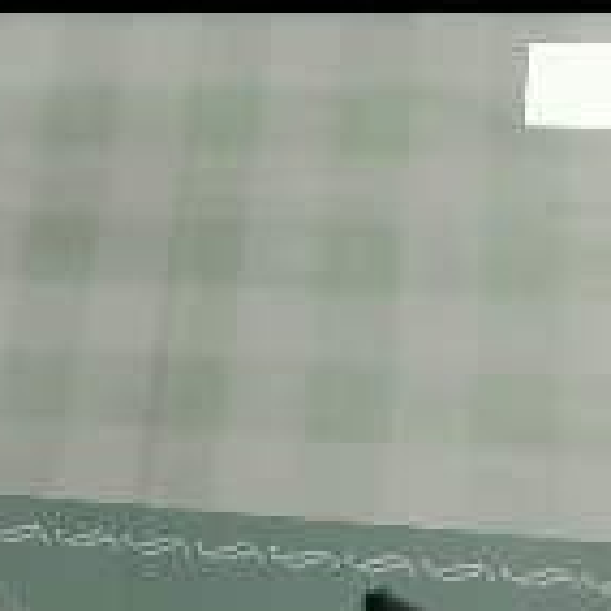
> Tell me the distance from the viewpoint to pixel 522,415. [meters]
0.475
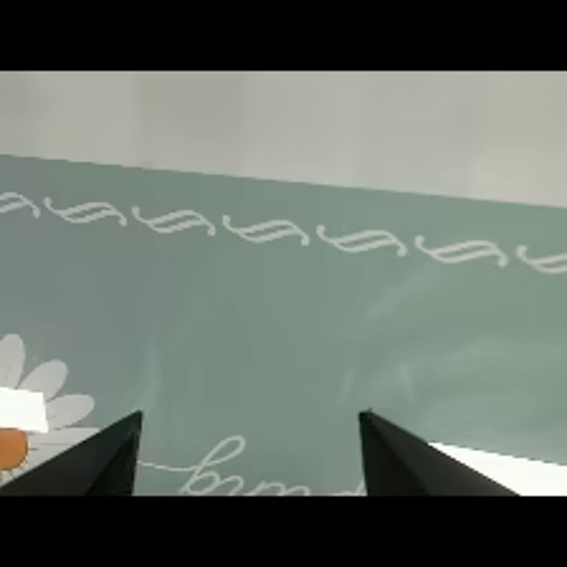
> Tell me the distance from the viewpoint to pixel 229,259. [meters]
0.230
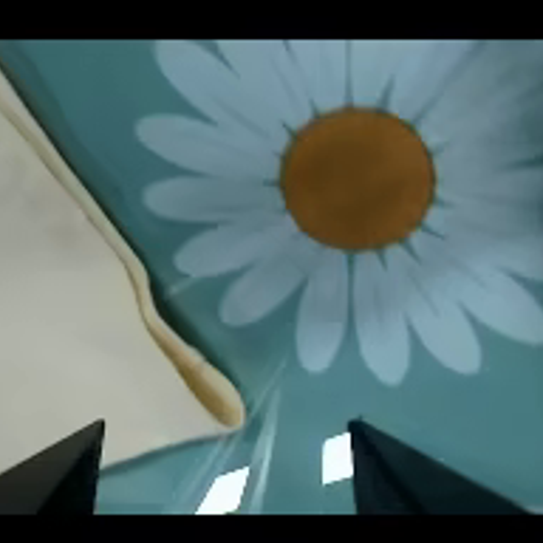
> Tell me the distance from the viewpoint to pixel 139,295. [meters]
0.210
